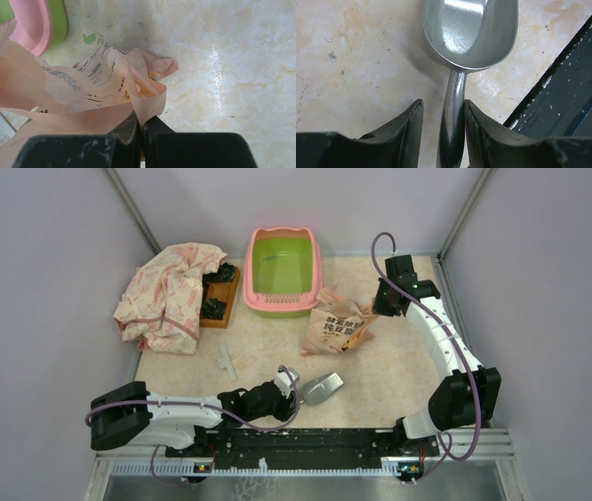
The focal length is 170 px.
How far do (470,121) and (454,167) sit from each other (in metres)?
0.042

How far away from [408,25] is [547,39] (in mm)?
157

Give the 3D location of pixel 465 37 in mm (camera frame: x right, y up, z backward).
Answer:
(20, 44, -164)

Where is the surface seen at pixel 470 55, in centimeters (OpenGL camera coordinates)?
(2.5, 2.7, -15.8)

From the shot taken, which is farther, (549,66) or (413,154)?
(549,66)

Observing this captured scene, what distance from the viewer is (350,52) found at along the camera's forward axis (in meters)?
0.152

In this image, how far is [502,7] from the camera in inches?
6.34

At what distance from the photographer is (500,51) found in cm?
14.5

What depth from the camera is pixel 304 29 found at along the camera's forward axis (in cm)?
14.4

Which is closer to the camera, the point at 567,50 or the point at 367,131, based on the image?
the point at 367,131

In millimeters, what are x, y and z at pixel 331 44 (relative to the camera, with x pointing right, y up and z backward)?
(-99, 35, -149)

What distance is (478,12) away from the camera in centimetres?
16.8

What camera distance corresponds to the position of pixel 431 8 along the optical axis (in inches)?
5.86

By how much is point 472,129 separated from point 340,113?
0.385 feet

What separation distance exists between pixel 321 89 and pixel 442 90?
10.8 cm

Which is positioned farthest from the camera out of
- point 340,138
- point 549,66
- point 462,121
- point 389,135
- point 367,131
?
point 549,66

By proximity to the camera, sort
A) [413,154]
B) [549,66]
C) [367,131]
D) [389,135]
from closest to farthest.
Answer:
[389,135], [413,154], [367,131], [549,66]

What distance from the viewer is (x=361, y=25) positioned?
15.4 cm

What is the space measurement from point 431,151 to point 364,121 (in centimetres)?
6.8

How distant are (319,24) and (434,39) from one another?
0.101 metres

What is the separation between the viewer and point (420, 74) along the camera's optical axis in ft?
0.540

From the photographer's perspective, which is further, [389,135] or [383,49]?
[383,49]

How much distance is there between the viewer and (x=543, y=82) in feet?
0.635
